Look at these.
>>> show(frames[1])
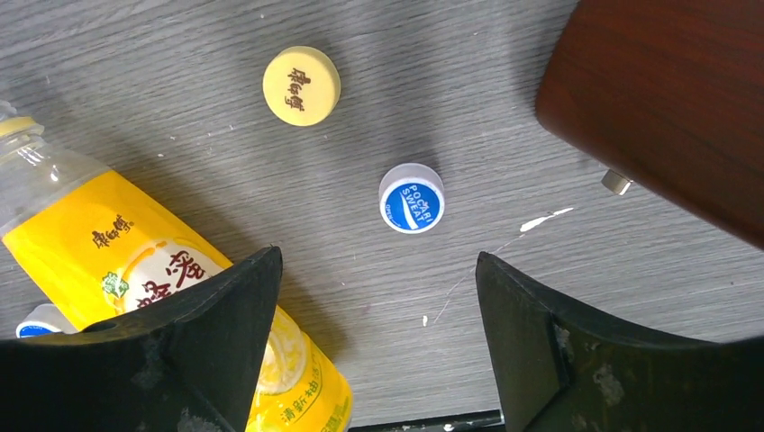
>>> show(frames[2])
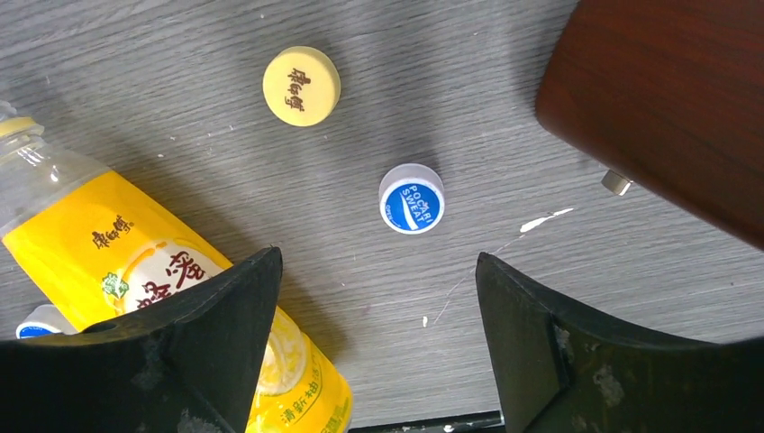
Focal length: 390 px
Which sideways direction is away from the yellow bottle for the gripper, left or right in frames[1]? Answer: right
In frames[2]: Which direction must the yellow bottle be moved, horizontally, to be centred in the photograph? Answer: right
